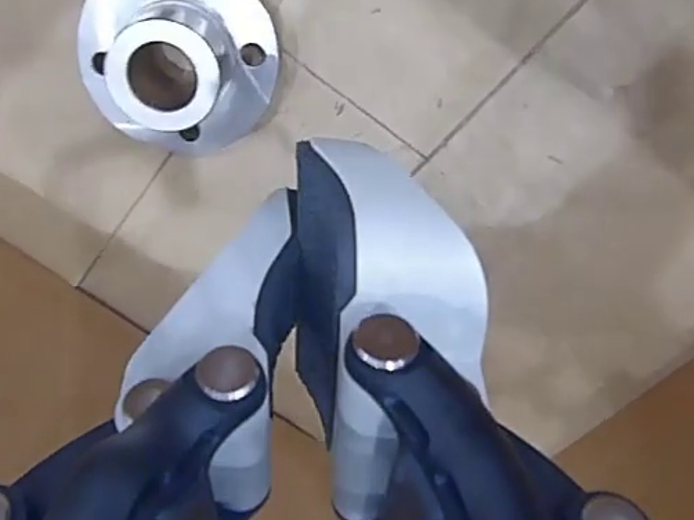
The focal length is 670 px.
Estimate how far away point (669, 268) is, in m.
0.206
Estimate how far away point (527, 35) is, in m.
0.180
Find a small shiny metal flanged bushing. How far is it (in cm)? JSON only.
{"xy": [177, 44], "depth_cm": 18.1}
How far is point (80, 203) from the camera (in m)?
0.217
